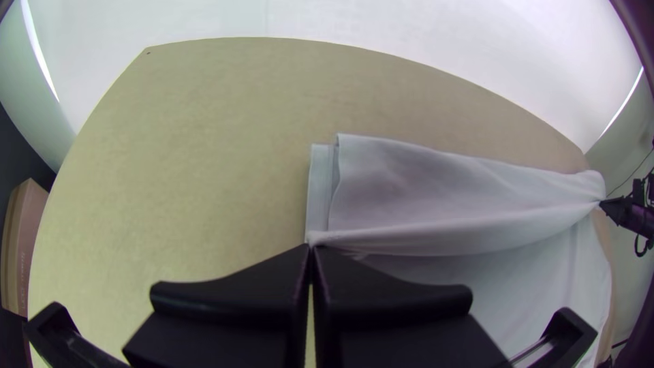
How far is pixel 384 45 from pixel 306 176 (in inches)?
11.17

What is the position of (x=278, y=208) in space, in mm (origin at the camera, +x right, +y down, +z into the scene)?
(-24, 15, 164)

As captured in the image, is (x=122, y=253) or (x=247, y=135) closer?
(x=122, y=253)

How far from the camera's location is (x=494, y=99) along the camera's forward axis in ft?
0.998

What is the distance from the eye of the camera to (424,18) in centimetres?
26.2

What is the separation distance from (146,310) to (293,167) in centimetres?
15.6

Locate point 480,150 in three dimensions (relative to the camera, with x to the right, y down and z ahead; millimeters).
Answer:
(199, -43, 225)

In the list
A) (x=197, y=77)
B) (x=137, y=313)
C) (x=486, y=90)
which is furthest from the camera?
(x=486, y=90)

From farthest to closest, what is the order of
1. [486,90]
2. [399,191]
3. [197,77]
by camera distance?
[486,90], [197,77], [399,191]

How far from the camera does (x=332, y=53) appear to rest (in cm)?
27.8

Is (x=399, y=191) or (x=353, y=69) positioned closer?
(x=399, y=191)

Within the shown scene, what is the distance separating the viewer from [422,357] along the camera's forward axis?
30mm

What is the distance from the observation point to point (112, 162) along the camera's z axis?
0.165 meters

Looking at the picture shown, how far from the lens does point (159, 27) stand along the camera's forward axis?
25.9 cm

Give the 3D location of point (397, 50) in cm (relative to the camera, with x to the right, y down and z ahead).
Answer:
(13.9, -22.4, 31.9)

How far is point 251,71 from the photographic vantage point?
240 mm

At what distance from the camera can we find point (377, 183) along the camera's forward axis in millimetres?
176

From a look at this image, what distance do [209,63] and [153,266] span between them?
0.240 metres

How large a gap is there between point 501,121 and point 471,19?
6.99 inches

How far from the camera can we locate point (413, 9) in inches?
9.98

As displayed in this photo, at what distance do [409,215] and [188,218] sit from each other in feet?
0.537

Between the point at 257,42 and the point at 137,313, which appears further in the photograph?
the point at 257,42

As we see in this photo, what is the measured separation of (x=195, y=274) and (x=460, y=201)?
0.715 ft
